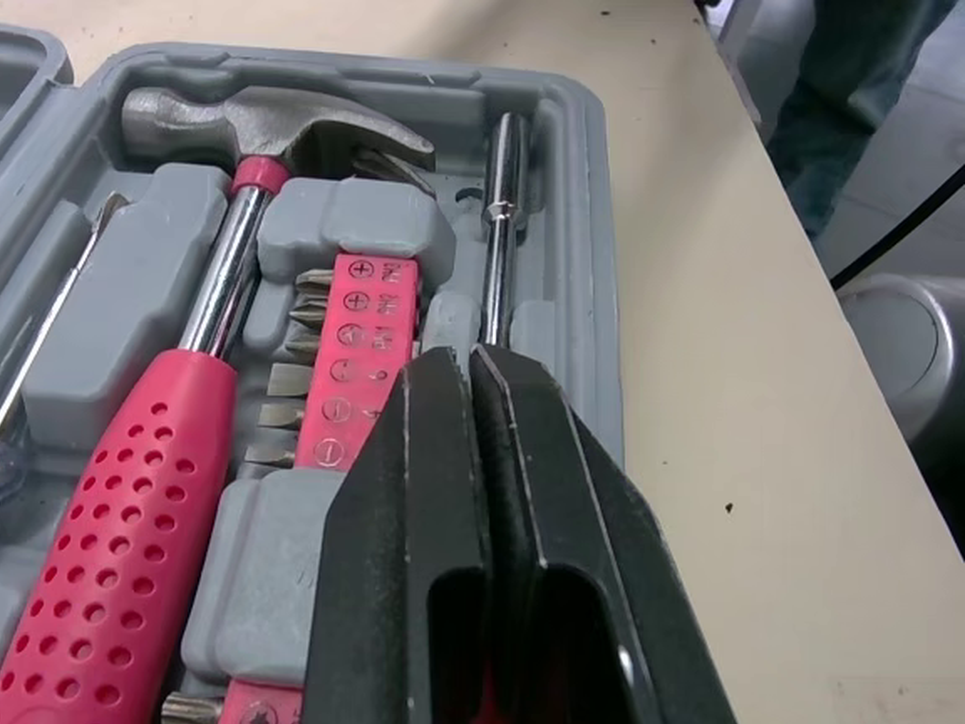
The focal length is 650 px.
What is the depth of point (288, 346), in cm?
12.3
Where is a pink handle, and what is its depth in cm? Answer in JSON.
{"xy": [66, 719], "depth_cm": 8.2}
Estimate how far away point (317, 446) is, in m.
0.106
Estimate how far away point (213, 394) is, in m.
0.113
